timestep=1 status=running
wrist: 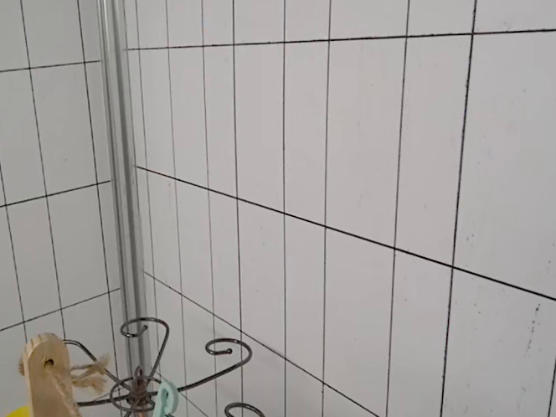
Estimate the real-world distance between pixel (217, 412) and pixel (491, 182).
19.8 inches

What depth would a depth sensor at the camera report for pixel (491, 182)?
17.0 inches

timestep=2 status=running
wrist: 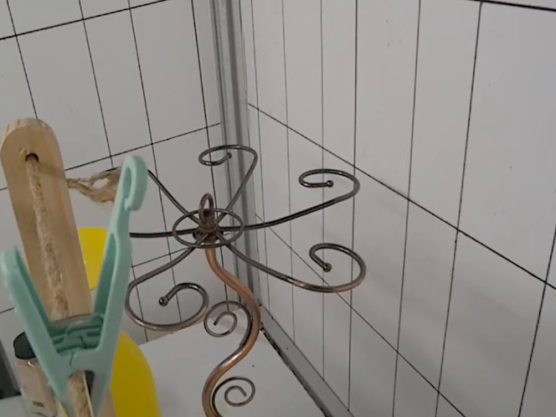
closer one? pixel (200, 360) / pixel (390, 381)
pixel (390, 381)

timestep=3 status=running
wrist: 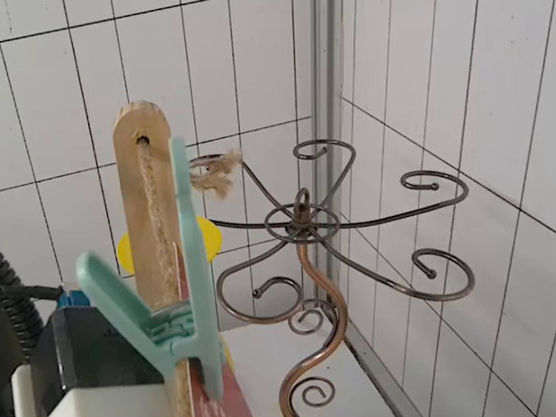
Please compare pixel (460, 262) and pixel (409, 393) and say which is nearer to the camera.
pixel (460, 262)

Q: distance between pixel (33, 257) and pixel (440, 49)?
21.6 inches

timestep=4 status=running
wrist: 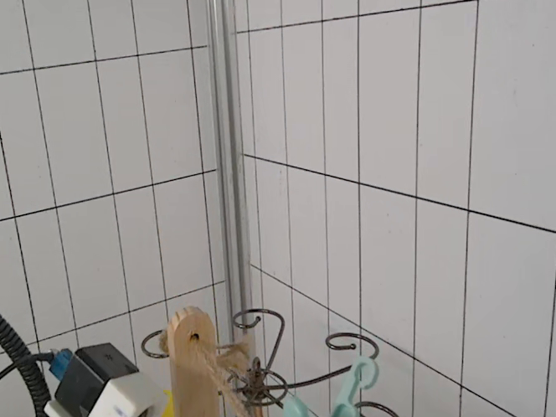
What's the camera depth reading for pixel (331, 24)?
24.7 inches

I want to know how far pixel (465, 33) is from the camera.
19.5 inches

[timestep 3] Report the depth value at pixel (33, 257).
28.6 inches

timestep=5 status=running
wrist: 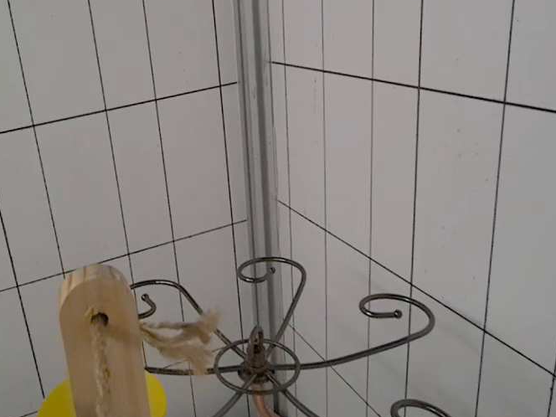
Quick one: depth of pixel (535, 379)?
16.8 inches

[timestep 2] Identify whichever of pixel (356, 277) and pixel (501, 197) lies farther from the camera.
pixel (356, 277)

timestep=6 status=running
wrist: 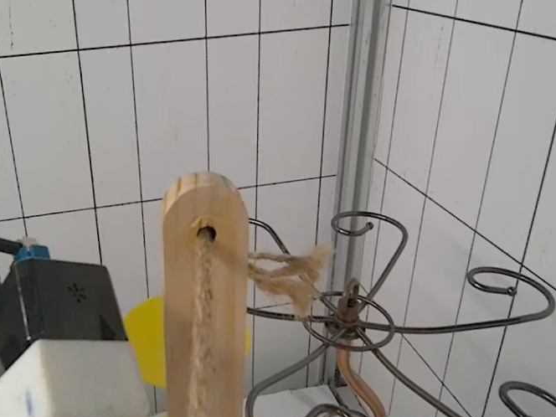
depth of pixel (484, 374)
21.6 inches

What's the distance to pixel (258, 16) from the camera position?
24.3 inches

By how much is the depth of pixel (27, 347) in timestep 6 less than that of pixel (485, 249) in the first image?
12.3 inches

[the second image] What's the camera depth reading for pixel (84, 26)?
25.9 inches

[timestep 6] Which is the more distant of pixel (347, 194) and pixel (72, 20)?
pixel (347, 194)

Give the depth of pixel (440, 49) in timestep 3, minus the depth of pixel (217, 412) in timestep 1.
-8.4 inches

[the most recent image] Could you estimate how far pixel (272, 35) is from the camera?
24.9 inches

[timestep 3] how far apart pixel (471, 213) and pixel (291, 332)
14.1 inches

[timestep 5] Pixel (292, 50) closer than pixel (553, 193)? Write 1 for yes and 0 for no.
0

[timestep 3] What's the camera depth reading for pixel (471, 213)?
22.2 inches

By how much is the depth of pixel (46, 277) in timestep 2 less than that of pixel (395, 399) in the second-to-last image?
12.5 inches

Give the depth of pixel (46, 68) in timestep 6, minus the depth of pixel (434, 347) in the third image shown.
-4.6 inches

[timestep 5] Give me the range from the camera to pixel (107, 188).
25.2 inches

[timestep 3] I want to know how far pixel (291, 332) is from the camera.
33.0 inches

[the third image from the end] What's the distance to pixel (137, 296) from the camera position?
31.8 inches

